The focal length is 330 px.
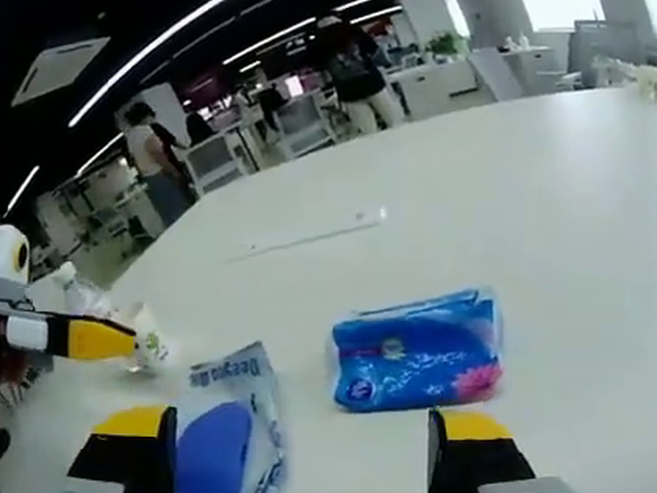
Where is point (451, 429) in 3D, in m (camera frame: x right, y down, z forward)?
(0.039, 0.055, 0.085)

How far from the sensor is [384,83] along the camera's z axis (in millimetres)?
2483

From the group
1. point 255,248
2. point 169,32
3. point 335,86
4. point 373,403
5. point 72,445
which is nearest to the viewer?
point 373,403

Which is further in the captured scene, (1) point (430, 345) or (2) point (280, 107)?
(2) point (280, 107)

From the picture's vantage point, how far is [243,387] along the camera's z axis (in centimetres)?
28.1

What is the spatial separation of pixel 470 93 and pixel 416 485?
4.702 m

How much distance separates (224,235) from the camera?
0.702m

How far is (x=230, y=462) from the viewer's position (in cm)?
21.1

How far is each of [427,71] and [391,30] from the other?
2.656 m

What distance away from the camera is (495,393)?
0.198m

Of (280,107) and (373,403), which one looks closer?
(373,403)

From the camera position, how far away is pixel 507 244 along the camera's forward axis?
0.327 meters

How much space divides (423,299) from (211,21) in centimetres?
550.5

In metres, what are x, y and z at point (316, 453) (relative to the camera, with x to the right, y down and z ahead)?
(-0.006, 0.152, 0.210)

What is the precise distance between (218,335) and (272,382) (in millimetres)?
144

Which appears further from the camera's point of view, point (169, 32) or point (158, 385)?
point (169, 32)

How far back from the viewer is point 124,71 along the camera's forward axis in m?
3.403

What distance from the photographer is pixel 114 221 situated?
4172 mm

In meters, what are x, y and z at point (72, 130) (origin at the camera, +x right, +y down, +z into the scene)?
(-4.274, -2.088, 4.134)

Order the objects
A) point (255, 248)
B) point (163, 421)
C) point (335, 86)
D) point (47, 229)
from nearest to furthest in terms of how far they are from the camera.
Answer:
1. point (163, 421)
2. point (255, 248)
3. point (335, 86)
4. point (47, 229)

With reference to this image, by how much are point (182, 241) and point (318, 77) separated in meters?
2.922

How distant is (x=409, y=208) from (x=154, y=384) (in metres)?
0.428

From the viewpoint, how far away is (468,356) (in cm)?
22.4
